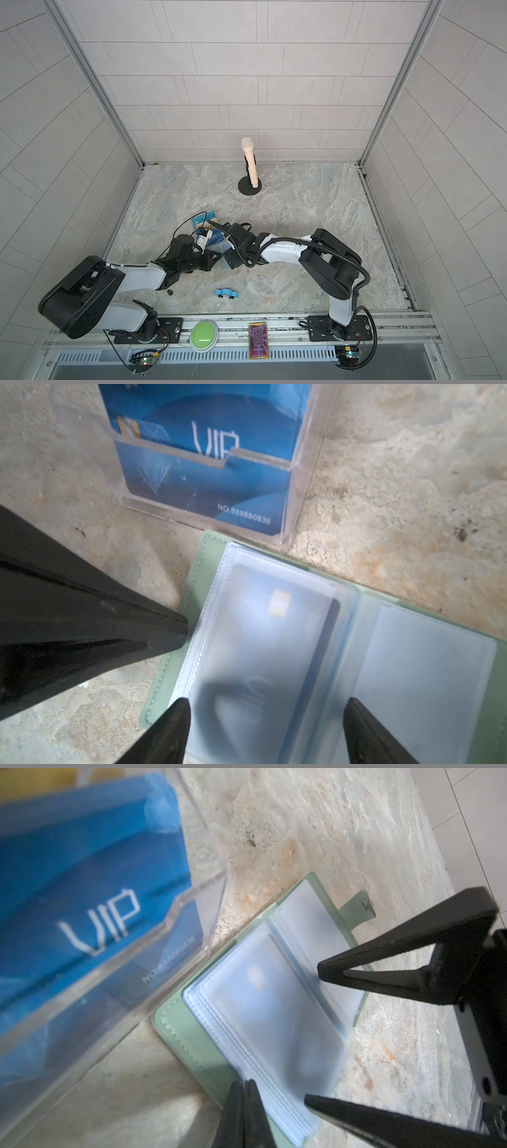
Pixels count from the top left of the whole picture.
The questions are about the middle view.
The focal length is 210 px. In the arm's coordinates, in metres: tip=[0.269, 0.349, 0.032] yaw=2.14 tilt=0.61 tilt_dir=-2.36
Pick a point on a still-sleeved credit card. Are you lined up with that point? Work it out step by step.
Still-sleeved credit card: at (265, 634)
Where the gripper would land if it went straight down: (262, 705)
Error right in the image ≈ 0.002 m
Error up in the image ≈ 0.031 m
Image right, in the arm's axes = (cos(yaw), sin(yaw)) = (cos(2.14), sin(2.14)) = (-0.539, 0.842)
Image up, in the arm's axes = (-sin(yaw), cos(yaw)) = (-0.842, -0.539)
Move = error right × image right + error up × image up = 0.002 × (-0.539, 0.842) + 0.031 × (-0.842, -0.539) = (-0.027, -0.015) m
Goal = tip + move = (0.269, 0.349) + (-0.027, -0.015) = (0.242, 0.334) m
Distance to move = √((-0.027)² + (-0.015)²) = 0.031 m
Lined up (within 0.02 m)? 0.031 ≥ 0.02, so no
